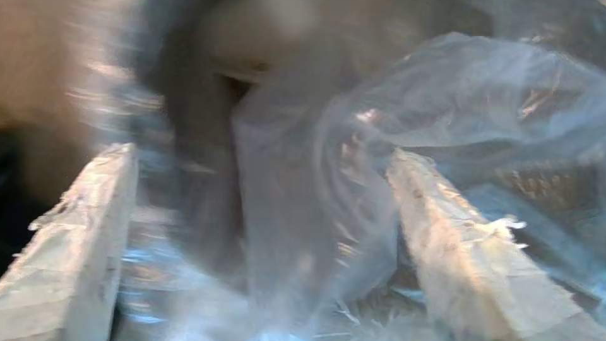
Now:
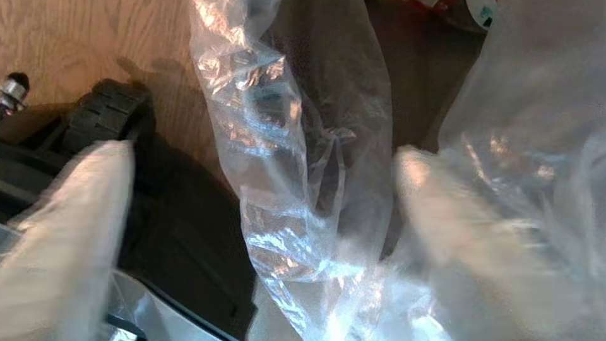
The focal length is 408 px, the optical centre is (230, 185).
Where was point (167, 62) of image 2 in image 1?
[44, 114]
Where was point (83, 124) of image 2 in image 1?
out of view
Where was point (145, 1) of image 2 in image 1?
[31, 54]
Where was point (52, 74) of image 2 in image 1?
out of view
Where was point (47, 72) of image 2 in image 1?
out of view
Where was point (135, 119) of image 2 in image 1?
out of view
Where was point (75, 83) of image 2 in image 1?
out of view
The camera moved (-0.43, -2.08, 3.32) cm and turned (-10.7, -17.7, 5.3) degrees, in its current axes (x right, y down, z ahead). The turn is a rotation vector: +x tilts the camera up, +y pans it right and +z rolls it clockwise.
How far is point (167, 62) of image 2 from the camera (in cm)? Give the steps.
Match in image 1: (44, 114)
Lens distortion: small
Corrected for the turn = (44, 114) rotated by (10.7, 17.7, -5.3) degrees = (168, 53)
Shift in y = 53 - 62 = -9 px, too small to triangulate
Depth ≈ 45.9 cm
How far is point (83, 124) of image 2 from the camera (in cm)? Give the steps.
Match in image 1: out of view, so can't triangulate
Depth ≈ 43.1 cm
